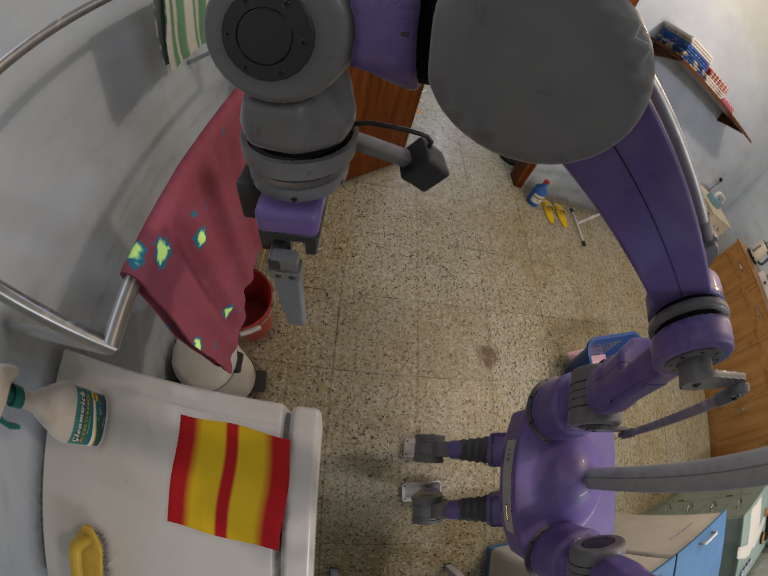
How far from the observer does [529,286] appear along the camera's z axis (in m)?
1.789

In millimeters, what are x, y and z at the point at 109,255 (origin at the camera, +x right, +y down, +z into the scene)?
(-701, -83, 587)

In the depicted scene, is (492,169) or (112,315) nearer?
(112,315)

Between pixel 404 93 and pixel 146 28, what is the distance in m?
1.354

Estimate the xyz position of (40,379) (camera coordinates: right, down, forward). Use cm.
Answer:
(-70.1, 18.7, 34.5)

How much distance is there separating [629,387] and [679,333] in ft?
0.530

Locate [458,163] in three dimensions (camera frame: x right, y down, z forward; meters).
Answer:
(0.563, -0.942, 2.214)

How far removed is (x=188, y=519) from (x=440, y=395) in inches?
47.16

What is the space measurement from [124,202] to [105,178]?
0.108 m

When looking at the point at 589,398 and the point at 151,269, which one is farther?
the point at 589,398

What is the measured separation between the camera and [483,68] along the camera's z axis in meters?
0.080

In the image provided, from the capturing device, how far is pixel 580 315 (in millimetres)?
1772

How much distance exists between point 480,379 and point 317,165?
149.3 cm

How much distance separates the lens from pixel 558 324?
1.702 metres

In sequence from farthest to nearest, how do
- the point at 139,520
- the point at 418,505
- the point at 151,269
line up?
the point at 418,505 → the point at 139,520 → the point at 151,269

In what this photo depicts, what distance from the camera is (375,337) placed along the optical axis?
1464mm

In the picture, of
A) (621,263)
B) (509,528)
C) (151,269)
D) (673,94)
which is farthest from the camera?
(621,263)

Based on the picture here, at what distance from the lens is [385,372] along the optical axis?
4.573ft

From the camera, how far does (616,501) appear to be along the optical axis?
47.74 inches

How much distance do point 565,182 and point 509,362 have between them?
5.189ft

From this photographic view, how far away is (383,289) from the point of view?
1.591m

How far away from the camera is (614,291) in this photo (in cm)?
195.3

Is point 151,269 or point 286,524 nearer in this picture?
point 151,269
